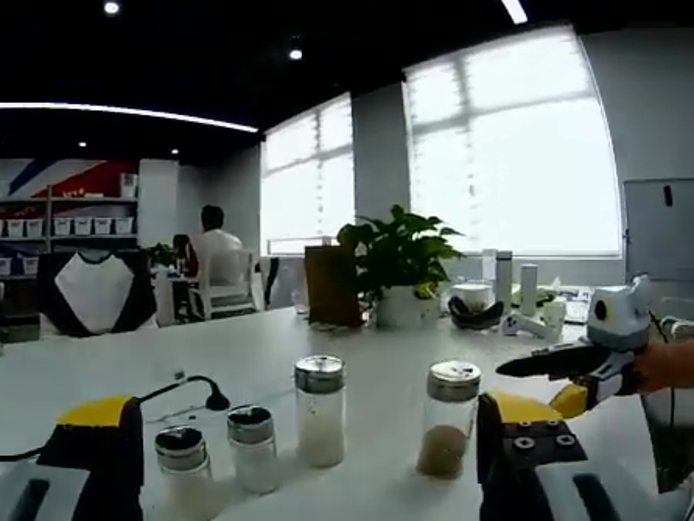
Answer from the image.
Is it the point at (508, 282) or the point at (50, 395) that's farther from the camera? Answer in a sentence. Between the point at (508, 282) and the point at (50, 395), the object deeper in the scene is the point at (508, 282).
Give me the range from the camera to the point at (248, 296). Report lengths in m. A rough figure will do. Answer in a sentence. From the look of it, the point at (248, 296) is 2.7 meters from the camera.
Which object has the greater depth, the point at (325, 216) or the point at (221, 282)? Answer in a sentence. Given the point at (325, 216) and the point at (221, 282), the farther one from the lens is the point at (325, 216).
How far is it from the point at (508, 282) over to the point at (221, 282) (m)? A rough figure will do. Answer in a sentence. The distance from the point at (508, 282) to the point at (221, 282) is 2.2 meters.
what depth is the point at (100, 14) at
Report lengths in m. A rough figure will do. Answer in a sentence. The distance from the camera to the point at (100, 14) comes out to 1.4 meters.
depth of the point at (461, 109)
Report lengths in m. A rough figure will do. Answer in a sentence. Along the camera's viewing axis, the point at (461, 109) is 2.4 meters out.
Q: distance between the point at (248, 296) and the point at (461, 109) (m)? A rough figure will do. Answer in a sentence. The actual distance between the point at (248, 296) and the point at (461, 109) is close to 2.4 meters.
